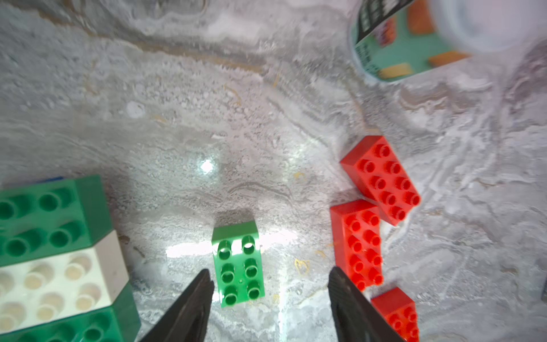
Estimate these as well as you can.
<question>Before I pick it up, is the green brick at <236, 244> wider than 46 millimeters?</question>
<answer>no</answer>
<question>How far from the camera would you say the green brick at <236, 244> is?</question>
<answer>12.9 centimeters</answer>
